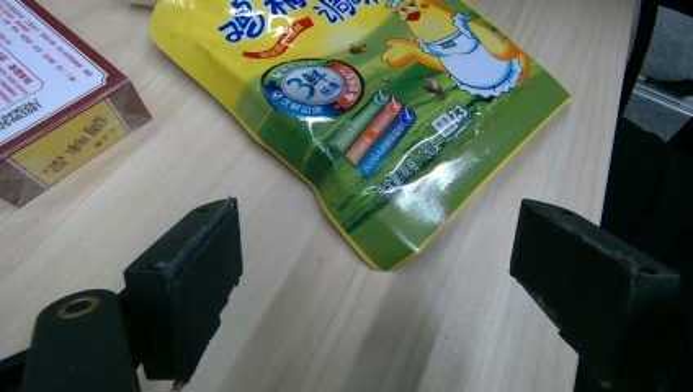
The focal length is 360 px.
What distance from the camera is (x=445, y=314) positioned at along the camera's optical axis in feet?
0.427

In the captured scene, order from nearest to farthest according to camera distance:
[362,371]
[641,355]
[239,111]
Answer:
[641,355] → [362,371] → [239,111]

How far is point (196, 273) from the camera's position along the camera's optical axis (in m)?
0.070

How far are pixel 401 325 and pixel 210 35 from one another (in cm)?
14.7

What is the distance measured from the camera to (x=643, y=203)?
0.260m

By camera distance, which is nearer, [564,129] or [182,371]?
[182,371]

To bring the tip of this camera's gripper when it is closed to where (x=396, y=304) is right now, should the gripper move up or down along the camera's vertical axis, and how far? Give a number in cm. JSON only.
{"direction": "down", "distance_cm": 3.2}

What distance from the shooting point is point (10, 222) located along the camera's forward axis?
13.0 centimetres

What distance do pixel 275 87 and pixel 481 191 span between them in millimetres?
99

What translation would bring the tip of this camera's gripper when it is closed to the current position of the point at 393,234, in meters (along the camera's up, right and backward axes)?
(-0.007, 0.008, -0.019)

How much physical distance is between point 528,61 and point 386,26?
70 mm

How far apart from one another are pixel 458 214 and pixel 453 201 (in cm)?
1.3

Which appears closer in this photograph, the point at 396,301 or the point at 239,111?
the point at 396,301

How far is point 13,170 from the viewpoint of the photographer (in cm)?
12.1

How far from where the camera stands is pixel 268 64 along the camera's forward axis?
0.507 ft

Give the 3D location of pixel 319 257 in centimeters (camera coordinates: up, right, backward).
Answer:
(-2.3, -1.0, -13.5)

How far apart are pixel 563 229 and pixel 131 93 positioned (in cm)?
15.4

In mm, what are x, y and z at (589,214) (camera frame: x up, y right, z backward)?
(-8, 107, -155)

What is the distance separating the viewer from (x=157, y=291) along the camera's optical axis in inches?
2.40

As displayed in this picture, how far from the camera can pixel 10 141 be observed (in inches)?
4.67

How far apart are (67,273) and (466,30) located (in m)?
0.197

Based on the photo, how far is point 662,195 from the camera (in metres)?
0.261

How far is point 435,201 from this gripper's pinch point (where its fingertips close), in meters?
0.035

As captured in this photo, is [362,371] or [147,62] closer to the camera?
[362,371]

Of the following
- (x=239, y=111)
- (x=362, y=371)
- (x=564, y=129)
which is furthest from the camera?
(x=564, y=129)

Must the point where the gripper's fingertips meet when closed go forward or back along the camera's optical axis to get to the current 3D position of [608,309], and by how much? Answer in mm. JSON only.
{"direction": "back", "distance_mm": 48}

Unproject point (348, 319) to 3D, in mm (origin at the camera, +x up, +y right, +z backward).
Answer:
(-44, 1, -126)
